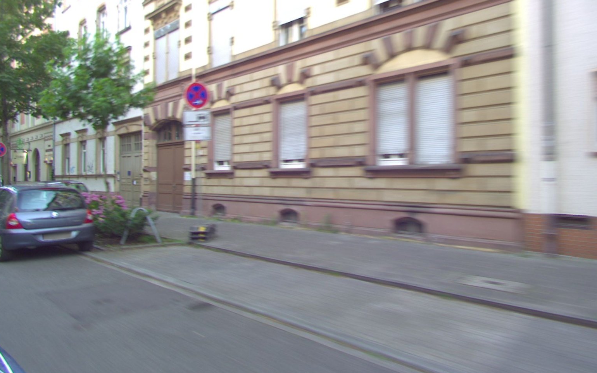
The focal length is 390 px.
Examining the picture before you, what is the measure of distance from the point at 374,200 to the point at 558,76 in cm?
431

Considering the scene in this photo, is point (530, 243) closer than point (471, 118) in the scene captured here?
Yes

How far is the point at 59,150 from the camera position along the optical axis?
24709 millimetres

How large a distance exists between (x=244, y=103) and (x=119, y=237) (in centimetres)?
522

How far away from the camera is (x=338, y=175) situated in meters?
9.77

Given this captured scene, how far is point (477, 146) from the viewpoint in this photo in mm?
7400

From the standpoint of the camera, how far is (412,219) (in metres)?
8.41

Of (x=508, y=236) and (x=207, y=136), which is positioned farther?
(x=207, y=136)

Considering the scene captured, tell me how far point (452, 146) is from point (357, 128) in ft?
7.64

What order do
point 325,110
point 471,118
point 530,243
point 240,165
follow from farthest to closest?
point 240,165
point 325,110
point 471,118
point 530,243

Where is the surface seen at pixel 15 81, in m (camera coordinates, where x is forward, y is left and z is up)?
(15.33, 11.01, 4.00)

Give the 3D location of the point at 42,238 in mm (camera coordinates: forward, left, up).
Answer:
(7439, 4770, -940)

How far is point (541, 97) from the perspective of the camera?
261 inches

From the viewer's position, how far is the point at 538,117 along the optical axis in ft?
22.0

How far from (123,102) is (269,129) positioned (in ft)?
13.1

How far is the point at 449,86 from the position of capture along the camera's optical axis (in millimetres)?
7890

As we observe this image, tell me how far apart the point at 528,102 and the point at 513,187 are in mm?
1511

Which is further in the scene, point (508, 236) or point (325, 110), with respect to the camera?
point (325, 110)

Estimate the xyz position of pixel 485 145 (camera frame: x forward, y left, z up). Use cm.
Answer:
(730, -360, 77)

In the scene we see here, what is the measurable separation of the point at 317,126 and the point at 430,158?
3177 millimetres

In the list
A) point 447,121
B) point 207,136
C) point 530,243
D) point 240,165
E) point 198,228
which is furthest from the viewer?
point 240,165

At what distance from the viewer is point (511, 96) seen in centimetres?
696

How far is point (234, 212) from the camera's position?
12584 mm
